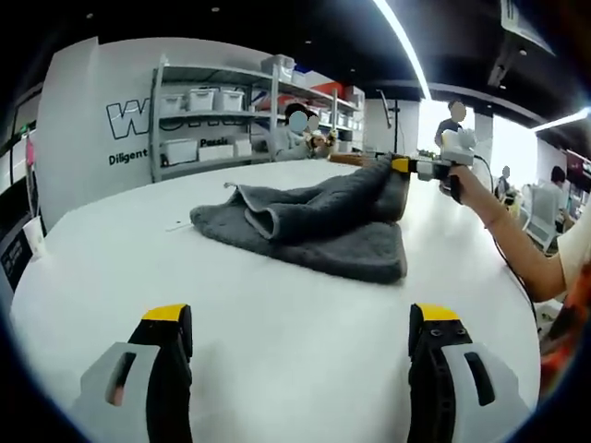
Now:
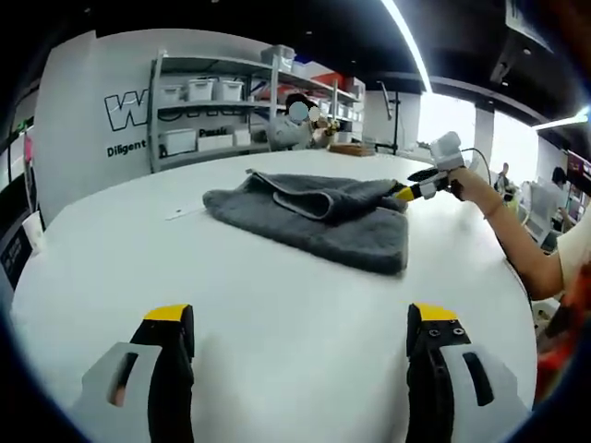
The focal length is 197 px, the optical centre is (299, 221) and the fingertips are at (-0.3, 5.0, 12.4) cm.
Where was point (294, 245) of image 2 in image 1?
[290, 261]
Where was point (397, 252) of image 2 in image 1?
[396, 261]
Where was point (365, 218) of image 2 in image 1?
[360, 228]
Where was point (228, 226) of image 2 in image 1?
[219, 243]
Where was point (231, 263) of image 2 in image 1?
[226, 278]
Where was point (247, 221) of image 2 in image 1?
[238, 238]
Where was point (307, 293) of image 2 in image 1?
[305, 306]
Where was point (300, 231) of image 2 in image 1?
[295, 245]
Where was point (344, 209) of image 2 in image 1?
[336, 221]
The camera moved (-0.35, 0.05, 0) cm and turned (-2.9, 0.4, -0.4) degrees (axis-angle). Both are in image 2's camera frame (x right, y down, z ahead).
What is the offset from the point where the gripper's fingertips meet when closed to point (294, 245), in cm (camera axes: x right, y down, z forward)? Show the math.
Same point in image 1: (290, 261)
Lens distortion: small
With the camera's turn undone = (290, 261) rotated by (2.9, -0.4, 0.4) degrees = (288, 251)
Disparity in x = 288 - 294 = -6 px, too small to triangulate
Estimated depth: about 24.3 cm
Right of the camera = (x - centre x) * depth / focal length = (294 - 299) * 24.3 / 197 = -0.6 cm
Down from the camera = (y - centre y) * depth / focal length = (245 - 221) * 24.3 / 197 = 3.0 cm
From the fingertips = (right, down, depth) - fingertips = (-0.6, 3.0, 24.3) - (-0.3, 5.0, 12.4) = (-0.3, -2.0, 11.9) cm
Is that point where the fingertips would close? no
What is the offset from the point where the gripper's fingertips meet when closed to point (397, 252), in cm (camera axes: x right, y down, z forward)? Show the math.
Same point in image 1: (396, 261)
Lens distortion: small
With the camera's turn undone = (396, 261) rotated by (2.9, -0.4, 0.4) degrees = (393, 251)
Disparity in x = 393 - 397 = -4 px, too small to triangulate
Estimated depth: about 20.0 cm
Right of the camera: about 11.0 cm
Down from the camera: about 3.5 cm
From the fingertips = (right, down, depth) - fingertips = (11.0, 3.5, 20.0) - (-0.3, 5.0, 12.4) = (11.3, -1.5, 7.6) cm
Is that point where the fingertips would close? no
